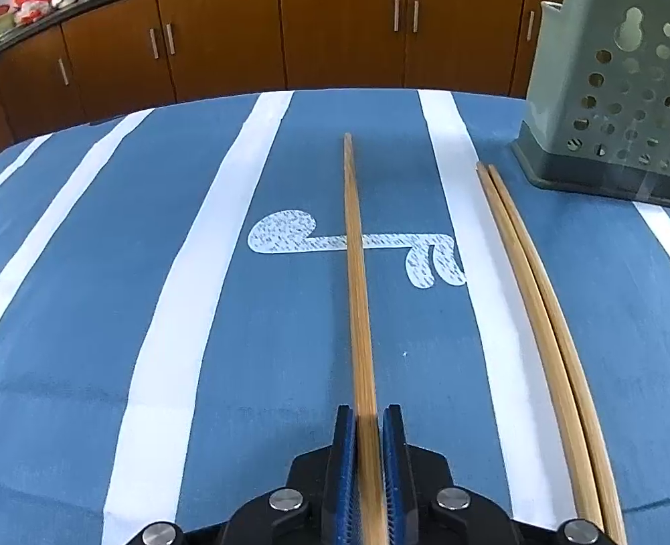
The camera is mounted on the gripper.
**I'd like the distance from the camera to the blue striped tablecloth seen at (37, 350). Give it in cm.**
15.5

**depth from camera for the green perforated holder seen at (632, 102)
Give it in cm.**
17.5

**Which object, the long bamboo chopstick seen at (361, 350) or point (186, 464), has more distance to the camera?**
long bamboo chopstick seen at (361, 350)

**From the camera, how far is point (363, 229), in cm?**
19.9

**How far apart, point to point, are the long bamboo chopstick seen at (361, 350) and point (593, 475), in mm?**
94

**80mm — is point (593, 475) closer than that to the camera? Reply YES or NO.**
NO.

